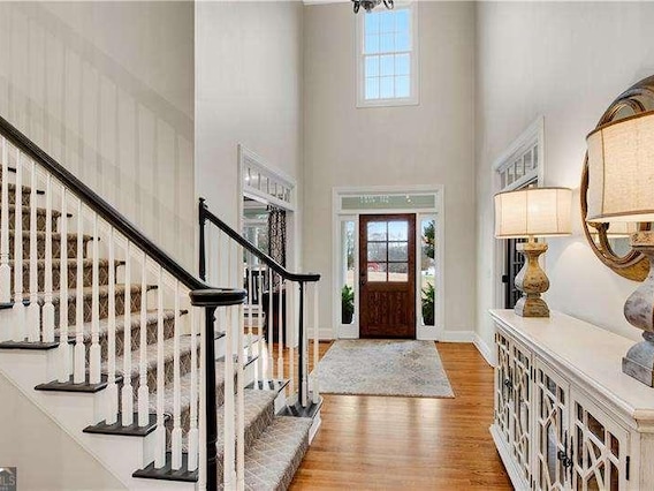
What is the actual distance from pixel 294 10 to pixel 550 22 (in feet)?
14.2

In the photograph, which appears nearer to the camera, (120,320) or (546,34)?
(120,320)

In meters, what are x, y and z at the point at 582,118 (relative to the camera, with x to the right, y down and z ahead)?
(1.51, -0.75, 2.69)

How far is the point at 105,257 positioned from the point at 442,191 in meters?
4.92

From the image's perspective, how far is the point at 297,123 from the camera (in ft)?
21.8

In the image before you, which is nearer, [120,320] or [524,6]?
[120,320]

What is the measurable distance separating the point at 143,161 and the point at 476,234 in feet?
16.0

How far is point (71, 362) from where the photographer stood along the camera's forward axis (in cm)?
207

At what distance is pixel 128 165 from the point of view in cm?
344

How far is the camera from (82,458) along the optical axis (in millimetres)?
1953

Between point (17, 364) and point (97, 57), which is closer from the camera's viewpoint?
point (17, 364)

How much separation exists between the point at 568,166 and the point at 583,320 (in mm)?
987

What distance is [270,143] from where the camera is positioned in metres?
5.23

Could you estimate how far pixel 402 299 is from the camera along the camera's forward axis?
707 cm

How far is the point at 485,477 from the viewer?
2713mm

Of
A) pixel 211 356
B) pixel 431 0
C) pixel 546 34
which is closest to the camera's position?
pixel 211 356

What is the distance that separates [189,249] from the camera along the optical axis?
337 centimetres

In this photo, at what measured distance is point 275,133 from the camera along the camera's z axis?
5.47 meters

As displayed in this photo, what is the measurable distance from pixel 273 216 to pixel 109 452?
18.4 ft

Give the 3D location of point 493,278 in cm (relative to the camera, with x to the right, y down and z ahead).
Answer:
(197, 39, 533)

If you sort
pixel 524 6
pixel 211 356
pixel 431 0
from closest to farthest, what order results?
pixel 211 356 < pixel 524 6 < pixel 431 0

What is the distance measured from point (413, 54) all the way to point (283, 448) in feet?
20.3

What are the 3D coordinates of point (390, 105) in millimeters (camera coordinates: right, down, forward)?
(988, -2172, 6945)
